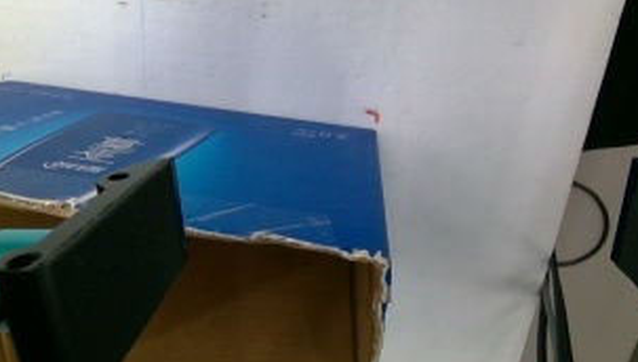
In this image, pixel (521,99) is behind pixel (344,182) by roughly 79 mm.
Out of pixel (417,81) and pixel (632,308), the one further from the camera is pixel (632,308).
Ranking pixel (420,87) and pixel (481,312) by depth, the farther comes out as pixel (481,312).
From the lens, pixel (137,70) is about 303 mm away.
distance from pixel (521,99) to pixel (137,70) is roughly 250 mm
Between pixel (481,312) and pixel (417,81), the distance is 187 mm.
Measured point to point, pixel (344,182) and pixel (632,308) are 1181 mm apart.
